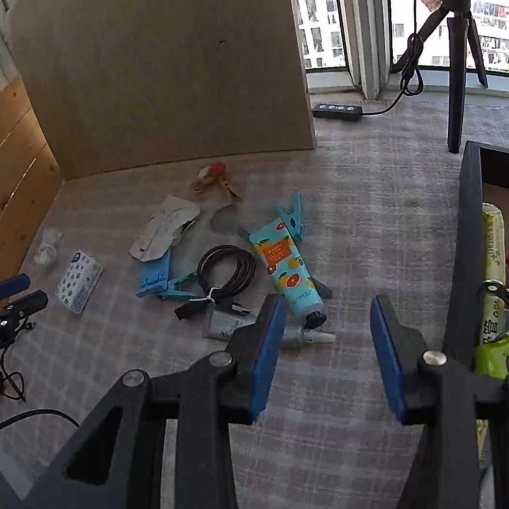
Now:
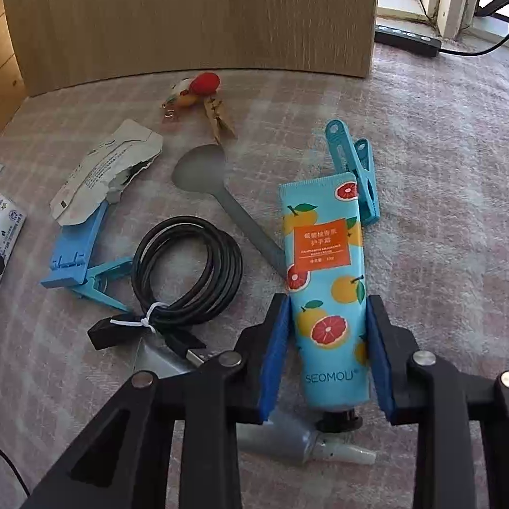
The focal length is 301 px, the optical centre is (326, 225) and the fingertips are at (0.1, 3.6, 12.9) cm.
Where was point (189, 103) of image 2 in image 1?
[210, 182]
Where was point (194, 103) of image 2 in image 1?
[213, 182]
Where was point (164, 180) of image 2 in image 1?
[204, 228]
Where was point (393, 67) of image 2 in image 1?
[330, 135]
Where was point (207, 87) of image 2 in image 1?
[218, 171]
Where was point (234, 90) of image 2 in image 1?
[235, 170]
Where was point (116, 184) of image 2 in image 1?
[177, 234]
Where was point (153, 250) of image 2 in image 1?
[207, 264]
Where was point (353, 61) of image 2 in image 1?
[302, 139]
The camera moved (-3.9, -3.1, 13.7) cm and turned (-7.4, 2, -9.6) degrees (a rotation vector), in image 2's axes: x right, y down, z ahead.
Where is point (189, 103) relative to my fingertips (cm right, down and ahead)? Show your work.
Match in image 1: (210, 182)
Lens distortion: too large to triangulate
Depth by eye ≈ 18.8 cm
Right of the camera ≈ -9.9 cm
Down from the camera ≈ -8.8 cm
From the fingertips = (right, down, depth) − fingertips = (-9.9, -8.8, 18.8) − (0.1, 3.6, 12.9) = (-10.0, -12.4, 5.9) cm
Between the fingers? no
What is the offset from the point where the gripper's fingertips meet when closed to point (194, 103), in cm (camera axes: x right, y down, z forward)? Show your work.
Match in image 1: (213, 182)
Lens distortion: too large to triangulate
Depth by eye ≈ 19.7 cm
Right of the camera ≈ -9.9 cm
Down from the camera ≈ -9.1 cm
From the fingertips = (right, down, depth) − fingertips = (-9.9, -9.1, 19.7) − (0.1, 3.6, 12.9) = (-10.0, -12.7, 6.8) cm
Between the fingers? no
